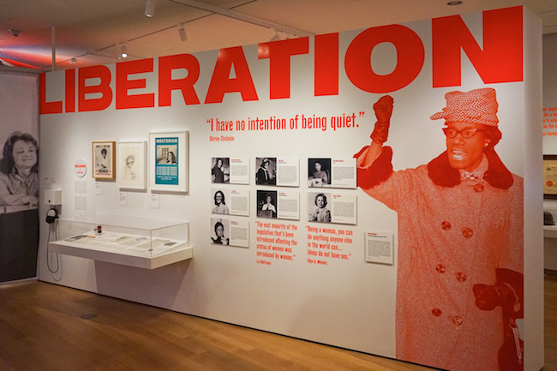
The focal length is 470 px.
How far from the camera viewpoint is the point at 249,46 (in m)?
4.73

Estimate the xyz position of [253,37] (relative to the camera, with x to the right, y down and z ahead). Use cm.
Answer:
(-40, -235, 741)

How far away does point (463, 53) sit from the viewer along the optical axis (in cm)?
371

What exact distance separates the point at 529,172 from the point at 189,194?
3344mm

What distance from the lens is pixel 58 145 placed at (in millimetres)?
6418

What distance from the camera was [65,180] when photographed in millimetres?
6363

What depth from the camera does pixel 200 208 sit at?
16.8 ft

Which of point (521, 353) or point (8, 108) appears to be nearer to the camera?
point (521, 353)

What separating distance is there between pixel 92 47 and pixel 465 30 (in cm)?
670

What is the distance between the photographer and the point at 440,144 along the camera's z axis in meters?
3.81

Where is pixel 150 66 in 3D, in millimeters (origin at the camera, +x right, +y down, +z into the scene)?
(-1487, -1382, 5418)

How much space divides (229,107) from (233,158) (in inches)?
21.0

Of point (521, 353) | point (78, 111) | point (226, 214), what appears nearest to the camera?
point (521, 353)

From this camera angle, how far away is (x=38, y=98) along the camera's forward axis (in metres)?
6.61

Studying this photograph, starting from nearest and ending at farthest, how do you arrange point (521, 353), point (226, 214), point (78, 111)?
1. point (521, 353)
2. point (226, 214)
3. point (78, 111)

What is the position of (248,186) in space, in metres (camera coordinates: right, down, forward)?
(-0.31, 0.01, 4.79)

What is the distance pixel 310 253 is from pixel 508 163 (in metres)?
1.88

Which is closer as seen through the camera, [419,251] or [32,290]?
[419,251]

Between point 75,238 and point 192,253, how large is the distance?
4.63 ft

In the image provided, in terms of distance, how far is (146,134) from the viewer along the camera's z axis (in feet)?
18.1

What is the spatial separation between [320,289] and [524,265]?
5.68ft

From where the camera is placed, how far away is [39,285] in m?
6.46
